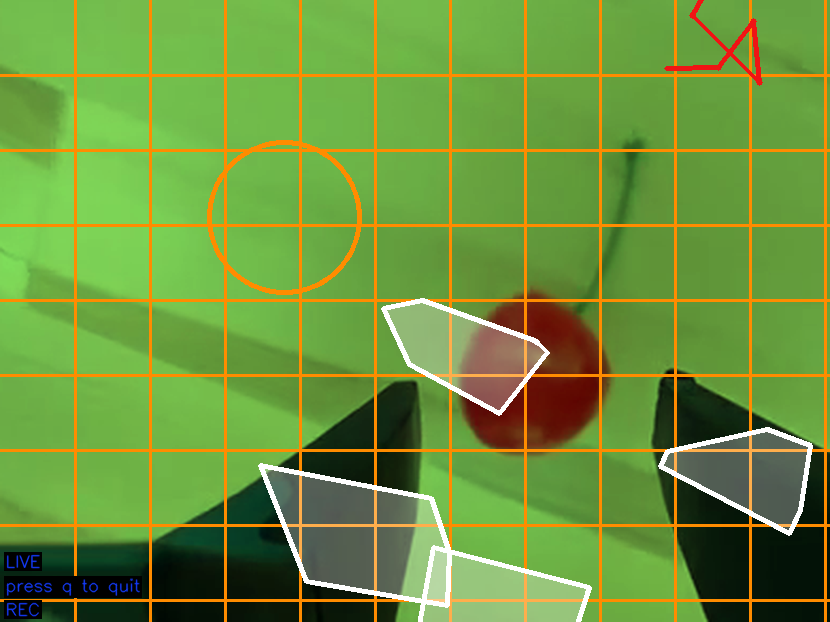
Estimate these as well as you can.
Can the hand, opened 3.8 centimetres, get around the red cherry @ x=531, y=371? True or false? true
